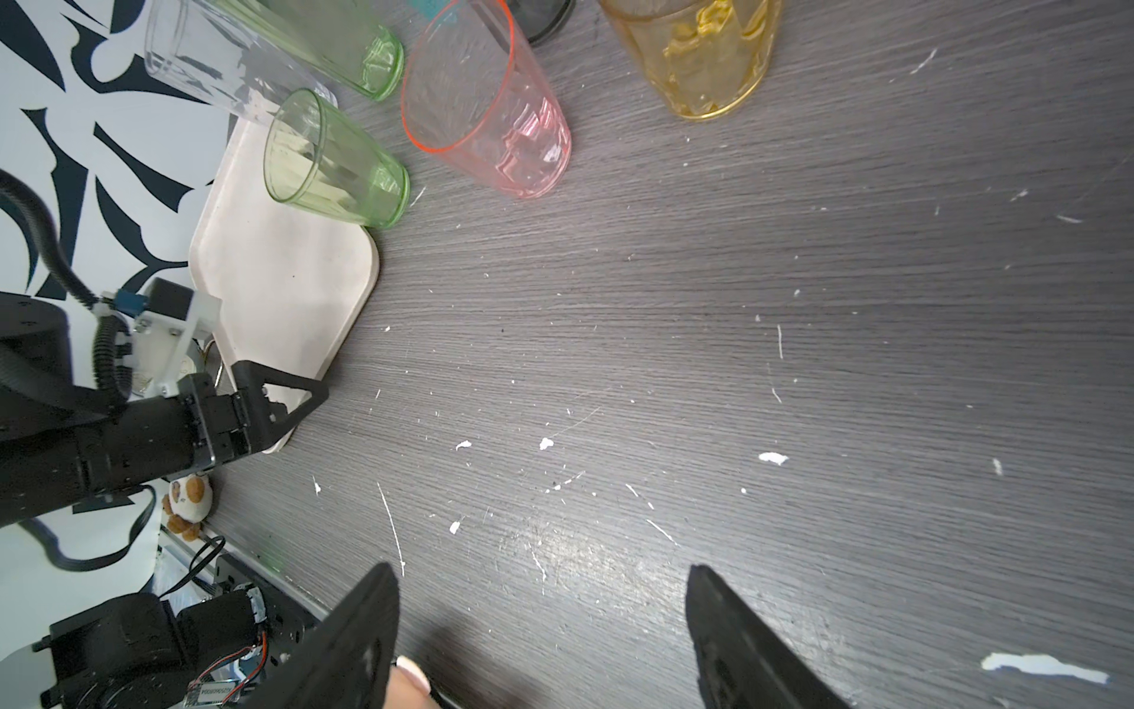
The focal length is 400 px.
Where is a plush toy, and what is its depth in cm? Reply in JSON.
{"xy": [186, 503], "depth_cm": 48.5}
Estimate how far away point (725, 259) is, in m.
0.226
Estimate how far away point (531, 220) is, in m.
0.291
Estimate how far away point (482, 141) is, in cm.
21.9
